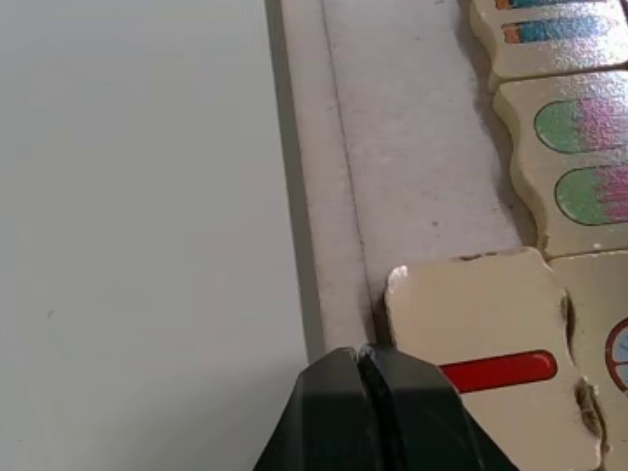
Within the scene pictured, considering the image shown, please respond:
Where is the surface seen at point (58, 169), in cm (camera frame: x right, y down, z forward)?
(-4.7, -1.2, 12.7)

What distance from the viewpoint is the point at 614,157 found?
0.122 m

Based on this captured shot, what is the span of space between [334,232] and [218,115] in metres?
0.033

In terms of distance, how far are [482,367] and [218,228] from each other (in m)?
0.050

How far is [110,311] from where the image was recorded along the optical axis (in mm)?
113

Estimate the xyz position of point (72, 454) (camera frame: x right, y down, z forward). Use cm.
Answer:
(-3.7, 3.4, 10.3)

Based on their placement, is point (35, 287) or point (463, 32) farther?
point (463, 32)

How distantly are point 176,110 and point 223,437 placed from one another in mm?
63

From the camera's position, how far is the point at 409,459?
7.0 centimetres

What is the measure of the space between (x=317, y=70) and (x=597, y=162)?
0.175 feet

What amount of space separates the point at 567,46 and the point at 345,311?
68 millimetres

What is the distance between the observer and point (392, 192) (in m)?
0.121

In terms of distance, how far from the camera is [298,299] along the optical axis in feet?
0.370

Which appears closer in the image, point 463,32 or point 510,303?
point 510,303

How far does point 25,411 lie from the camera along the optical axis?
0.106 m

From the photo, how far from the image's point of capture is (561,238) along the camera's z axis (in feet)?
0.378

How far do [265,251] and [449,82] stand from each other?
48 millimetres

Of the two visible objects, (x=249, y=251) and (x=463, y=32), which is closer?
(x=249, y=251)

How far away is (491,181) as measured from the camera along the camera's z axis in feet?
0.400

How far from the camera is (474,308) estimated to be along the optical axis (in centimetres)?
10.9

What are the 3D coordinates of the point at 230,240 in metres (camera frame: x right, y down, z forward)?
(-0.014, 0.001, 0.119)
